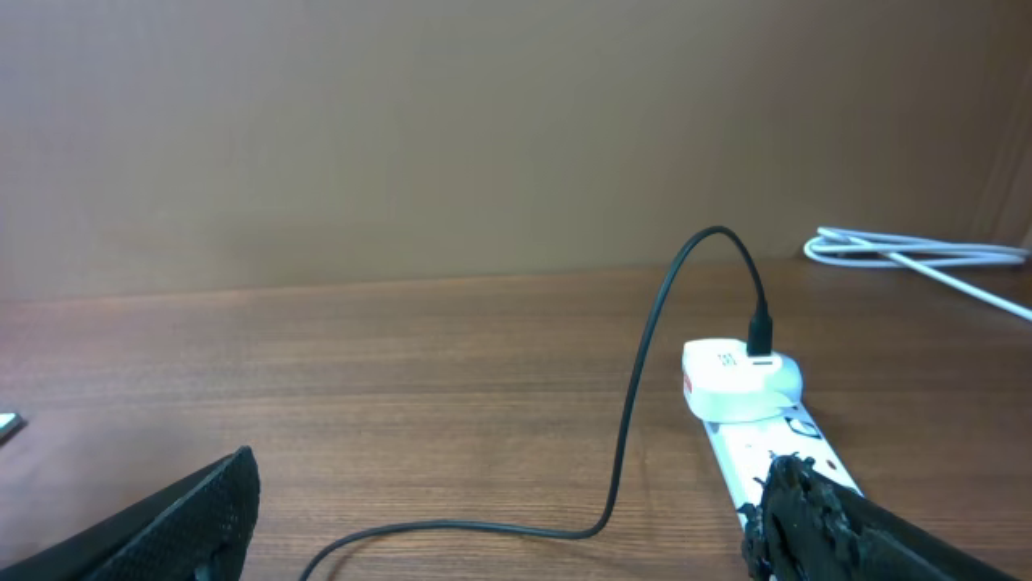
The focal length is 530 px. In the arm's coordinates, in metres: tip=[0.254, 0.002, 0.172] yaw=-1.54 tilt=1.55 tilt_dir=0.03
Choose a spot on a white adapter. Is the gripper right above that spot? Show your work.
White adapter: at (744, 389)
Where the gripper would land: below the picture
Offset right in the picture ~ 0.134 m
Offset up in the picture ~ 0.196 m
Picture right, in the arm's axes = (cos(yaw), sin(yaw)) = (cos(-1.54), sin(-1.54)) = (0.031, -1.000)
Picture up, in the arm's axes = (-sin(yaw), cos(yaw)) = (1.000, 0.031)
Move = offset right * picture right + offset up * picture up = 0.134 * (0.031, -1.000) + 0.196 * (1.000, 0.031) = (0.200, -0.128) m
Goal = tip + move = (0.254, 0.002) + (0.200, -0.128) = (0.454, -0.126) m
Distance to move = sqrt(0.200**2 + (-0.128)**2) = 0.237 m
Lined up (within 0.02 m)? 0.237 >= 0.02, so no
